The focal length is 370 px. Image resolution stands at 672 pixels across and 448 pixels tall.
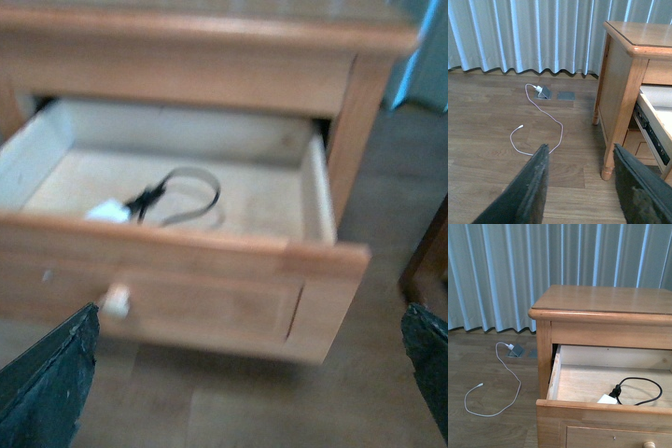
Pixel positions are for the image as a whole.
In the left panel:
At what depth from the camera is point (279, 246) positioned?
255mm

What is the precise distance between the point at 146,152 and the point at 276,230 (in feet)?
0.741

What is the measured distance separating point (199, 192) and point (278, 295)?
219mm

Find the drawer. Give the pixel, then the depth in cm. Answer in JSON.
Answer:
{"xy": [193, 289], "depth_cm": 29.0}

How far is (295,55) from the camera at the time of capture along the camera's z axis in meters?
0.362

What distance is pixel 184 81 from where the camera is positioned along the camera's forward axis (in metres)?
0.392

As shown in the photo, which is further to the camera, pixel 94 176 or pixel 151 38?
pixel 94 176

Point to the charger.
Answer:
(108,213)

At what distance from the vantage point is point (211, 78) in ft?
1.266

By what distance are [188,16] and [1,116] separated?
269 millimetres

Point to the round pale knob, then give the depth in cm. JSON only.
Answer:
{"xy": [114, 302], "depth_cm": 29.1}

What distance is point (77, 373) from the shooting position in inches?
3.21

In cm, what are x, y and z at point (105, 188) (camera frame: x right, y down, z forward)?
(-15.1, -4.5, 46.6)

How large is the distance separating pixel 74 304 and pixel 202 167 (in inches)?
9.96

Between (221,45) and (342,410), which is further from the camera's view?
(342,410)

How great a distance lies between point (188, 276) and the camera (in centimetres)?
28.1

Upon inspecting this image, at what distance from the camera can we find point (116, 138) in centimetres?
52.4

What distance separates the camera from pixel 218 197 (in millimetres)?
458

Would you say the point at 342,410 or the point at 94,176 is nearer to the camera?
the point at 94,176

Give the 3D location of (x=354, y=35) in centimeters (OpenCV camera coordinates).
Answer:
(11.8, -17.0, 33.9)
